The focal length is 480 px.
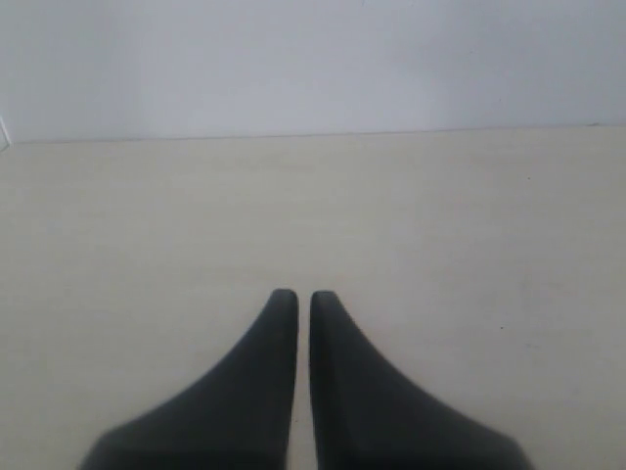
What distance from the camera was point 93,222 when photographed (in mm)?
444

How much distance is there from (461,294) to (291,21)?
32.7 centimetres

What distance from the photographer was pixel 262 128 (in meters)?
0.571

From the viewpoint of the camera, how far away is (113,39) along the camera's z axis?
0.519 m

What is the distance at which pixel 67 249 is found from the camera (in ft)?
1.347

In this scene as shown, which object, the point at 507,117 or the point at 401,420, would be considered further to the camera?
the point at 507,117

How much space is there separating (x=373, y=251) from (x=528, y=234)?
12.8cm

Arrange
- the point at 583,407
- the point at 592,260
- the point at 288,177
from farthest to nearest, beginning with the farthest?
1. the point at 288,177
2. the point at 592,260
3. the point at 583,407

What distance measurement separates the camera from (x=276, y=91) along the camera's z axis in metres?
0.545

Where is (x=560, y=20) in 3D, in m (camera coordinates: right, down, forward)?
(0.253, -0.195, 0.493)

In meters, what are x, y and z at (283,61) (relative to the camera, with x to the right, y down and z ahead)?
(-0.030, -0.165, 0.524)

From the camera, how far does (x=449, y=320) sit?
319mm

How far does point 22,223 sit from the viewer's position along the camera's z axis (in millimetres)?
449

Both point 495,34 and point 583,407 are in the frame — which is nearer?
point 583,407

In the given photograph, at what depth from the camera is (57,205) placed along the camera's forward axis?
0.475m

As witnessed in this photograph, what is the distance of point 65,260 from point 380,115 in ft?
1.169

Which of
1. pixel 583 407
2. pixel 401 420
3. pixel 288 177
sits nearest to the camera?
pixel 401 420

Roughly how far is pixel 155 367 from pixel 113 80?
0.367 meters

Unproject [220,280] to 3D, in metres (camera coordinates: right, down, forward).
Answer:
(-0.069, 0.051, 0.366)

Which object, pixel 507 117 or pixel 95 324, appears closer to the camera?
pixel 95 324

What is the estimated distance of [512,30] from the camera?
0.499 meters

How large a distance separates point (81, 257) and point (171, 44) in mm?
250

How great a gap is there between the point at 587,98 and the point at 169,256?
471 millimetres
